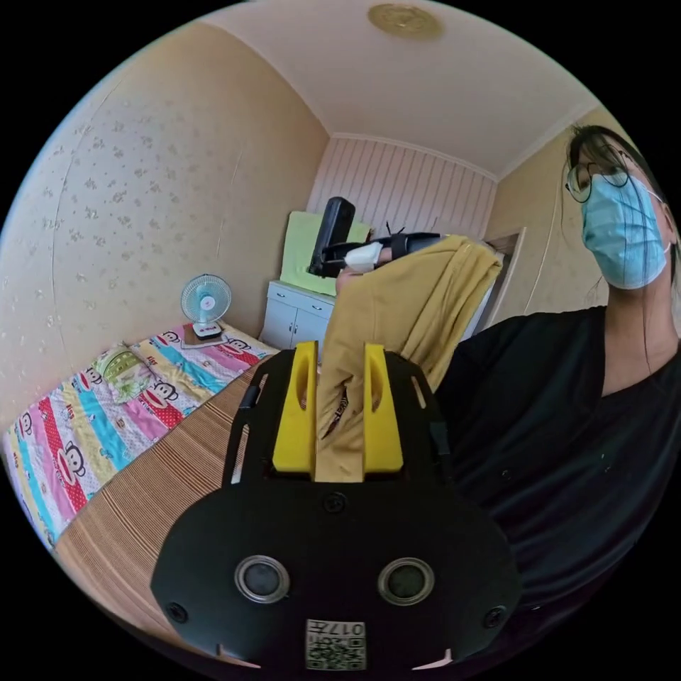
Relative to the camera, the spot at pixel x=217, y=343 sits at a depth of 1.22 m.
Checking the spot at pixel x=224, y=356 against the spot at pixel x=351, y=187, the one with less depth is the spot at pixel x=224, y=356.
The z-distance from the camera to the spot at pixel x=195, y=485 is 0.44 m.
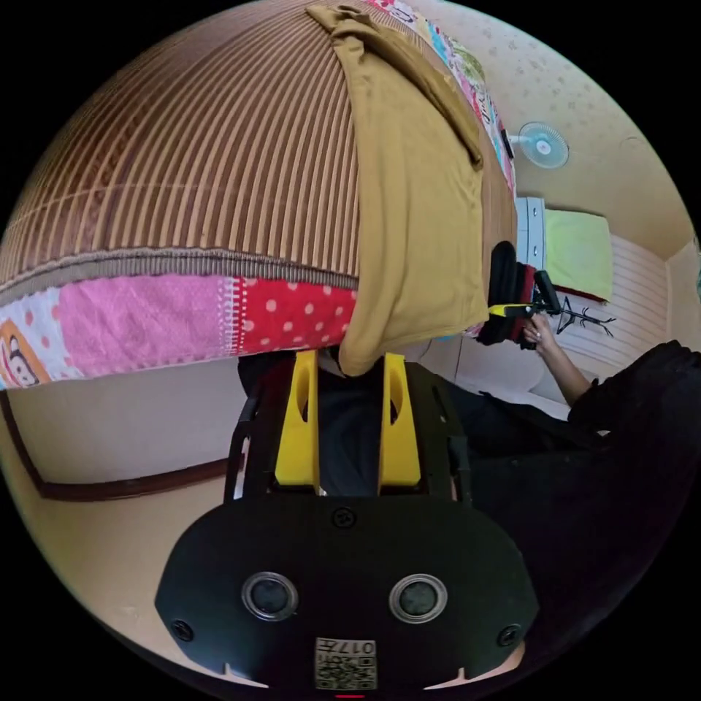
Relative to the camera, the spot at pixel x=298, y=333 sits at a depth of 0.19 m.
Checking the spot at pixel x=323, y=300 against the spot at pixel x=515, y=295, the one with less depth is the spot at pixel x=323, y=300.
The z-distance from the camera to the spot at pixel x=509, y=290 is 0.58 m.
